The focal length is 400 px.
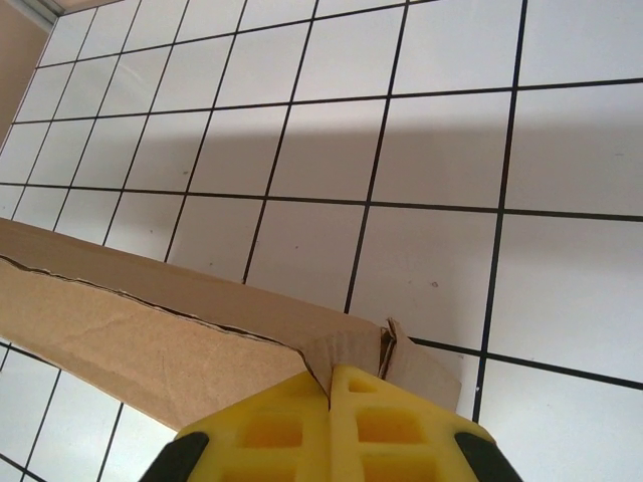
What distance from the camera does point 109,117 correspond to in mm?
507

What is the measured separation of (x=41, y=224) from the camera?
50.4 cm

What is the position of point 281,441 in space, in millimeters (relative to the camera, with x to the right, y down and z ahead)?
(-7, 36, 72)

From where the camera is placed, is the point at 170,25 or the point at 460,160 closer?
the point at 460,160

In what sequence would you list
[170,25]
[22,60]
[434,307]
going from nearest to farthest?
[434,307]
[170,25]
[22,60]

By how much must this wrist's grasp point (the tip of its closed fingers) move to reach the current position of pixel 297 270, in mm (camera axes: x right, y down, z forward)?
(-21, -13, 238)

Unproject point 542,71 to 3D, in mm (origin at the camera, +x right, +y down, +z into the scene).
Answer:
(166, -130, 296)

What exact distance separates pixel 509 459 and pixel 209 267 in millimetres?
277

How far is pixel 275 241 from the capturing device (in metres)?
0.348

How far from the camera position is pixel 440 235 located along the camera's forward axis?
0.291 meters

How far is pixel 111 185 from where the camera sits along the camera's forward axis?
466 millimetres

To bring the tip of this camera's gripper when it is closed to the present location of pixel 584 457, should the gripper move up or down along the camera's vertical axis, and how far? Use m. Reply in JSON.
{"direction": "down", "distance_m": 0.085}

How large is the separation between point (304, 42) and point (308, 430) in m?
0.415

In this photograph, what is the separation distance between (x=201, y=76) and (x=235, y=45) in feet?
0.173

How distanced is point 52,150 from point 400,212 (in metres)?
0.499

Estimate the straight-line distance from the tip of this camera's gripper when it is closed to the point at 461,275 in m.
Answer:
0.208

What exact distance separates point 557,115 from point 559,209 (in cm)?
7.2

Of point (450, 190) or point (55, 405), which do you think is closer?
point (450, 190)

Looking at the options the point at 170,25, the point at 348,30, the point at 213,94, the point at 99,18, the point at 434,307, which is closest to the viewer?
the point at 434,307

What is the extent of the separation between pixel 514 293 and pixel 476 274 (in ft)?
0.088

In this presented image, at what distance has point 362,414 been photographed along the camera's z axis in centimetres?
7.0

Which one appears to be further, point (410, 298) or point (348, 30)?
point (348, 30)

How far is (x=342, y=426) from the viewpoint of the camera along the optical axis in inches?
2.57

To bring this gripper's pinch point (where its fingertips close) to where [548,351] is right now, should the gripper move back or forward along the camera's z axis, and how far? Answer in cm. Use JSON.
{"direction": "forward", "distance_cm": 15.0}

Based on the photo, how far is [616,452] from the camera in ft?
0.711

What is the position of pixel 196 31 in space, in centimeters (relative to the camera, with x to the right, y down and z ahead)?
(-15.4, -26.3, 48.5)

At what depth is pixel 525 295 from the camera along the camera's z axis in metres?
0.257
